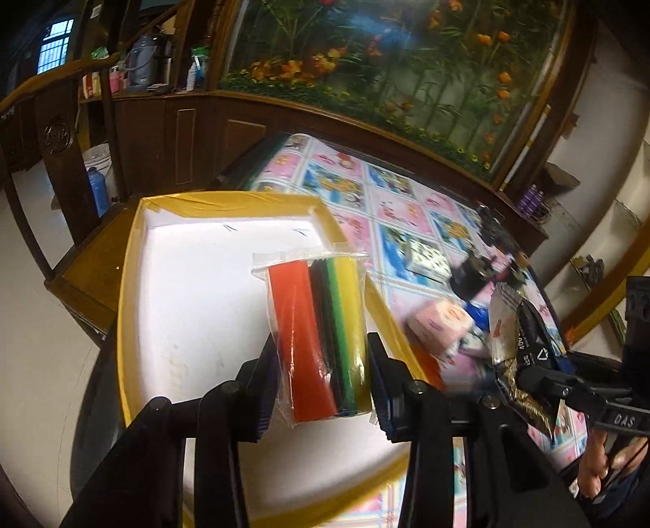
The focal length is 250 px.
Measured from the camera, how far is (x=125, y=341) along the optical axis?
0.433ft

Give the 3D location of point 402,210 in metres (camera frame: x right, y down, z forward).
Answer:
(0.166, -0.134, 0.504)

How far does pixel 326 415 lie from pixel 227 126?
1465 millimetres

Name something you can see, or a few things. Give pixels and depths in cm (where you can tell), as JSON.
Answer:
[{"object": "yellow-rimmed tray", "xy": [130, 284], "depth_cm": 16.6}, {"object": "wooden chair", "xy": [61, 122]}]

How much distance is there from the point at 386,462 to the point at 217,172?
62.03 inches

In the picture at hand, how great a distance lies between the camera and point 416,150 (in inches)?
47.17

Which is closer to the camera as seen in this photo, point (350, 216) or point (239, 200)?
point (239, 200)

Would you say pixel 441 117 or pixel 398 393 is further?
pixel 441 117

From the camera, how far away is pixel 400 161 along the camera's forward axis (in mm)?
1259

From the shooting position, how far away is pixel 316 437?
17.3 cm

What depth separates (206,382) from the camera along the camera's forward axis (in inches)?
6.77

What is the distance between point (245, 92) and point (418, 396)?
57.75 inches

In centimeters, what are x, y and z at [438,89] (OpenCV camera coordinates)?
(63.7, -102.8, 100.6)

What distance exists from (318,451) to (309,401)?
11.4 centimetres

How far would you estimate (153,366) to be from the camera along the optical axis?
0.159 m

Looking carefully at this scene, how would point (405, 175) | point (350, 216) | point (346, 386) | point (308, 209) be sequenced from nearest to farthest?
point (346, 386) < point (308, 209) < point (350, 216) < point (405, 175)

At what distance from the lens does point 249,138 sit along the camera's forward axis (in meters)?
1.201

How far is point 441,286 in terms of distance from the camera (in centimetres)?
36.9
